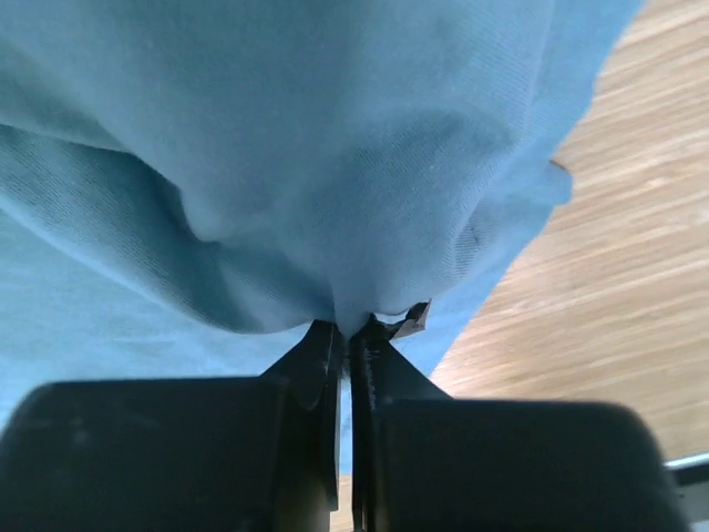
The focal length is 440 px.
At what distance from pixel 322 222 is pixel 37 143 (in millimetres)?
74

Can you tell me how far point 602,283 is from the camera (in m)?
0.159

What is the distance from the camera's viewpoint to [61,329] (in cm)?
14.9

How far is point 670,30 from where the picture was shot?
106 mm

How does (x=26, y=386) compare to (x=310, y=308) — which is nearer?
(x=310, y=308)

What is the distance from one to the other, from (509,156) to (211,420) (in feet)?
0.332

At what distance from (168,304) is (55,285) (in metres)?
0.038

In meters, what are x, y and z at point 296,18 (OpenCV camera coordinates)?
(-0.013, -0.053, 0.092)

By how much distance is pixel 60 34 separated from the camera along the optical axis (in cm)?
9.1

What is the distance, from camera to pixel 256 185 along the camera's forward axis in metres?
0.118

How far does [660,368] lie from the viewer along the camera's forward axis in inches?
7.76

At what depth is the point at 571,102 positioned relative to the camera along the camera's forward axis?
11.2cm

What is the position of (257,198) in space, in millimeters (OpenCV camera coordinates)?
(-27, -18, 120)

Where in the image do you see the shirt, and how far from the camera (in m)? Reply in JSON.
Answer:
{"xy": [276, 144], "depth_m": 0.111}

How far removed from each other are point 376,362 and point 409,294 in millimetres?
41

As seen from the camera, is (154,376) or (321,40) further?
(154,376)

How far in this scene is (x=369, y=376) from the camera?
8.7 centimetres

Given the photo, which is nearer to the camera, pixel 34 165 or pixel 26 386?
pixel 34 165
